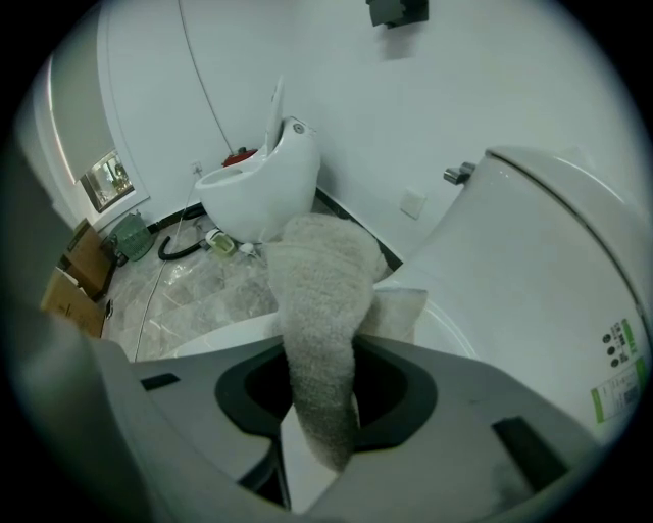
Work out whether the spot at pixel (239,156) or the cloth seen at (317,297) is the more distant one.
Between the spot at pixel (239,156) and the cloth seen at (317,297), the more distant from the lens is the spot at pixel (239,156).
What's the distance from my viewpoint to the spot at pixel (220,300)?
From the lens, the spot at pixel (220,300) is about 25.0 inches away.
How far would I have to move to get from the cloth seen at (317,297) to the spot at pixel (395,183) in a straight line?
The cloth seen at (317,297) and the spot at pixel (395,183) sit about 25.6 inches from each other.
whether the spot at pixel (191,300) is farther from the viewer than the spot at pixel (347,202)
No.
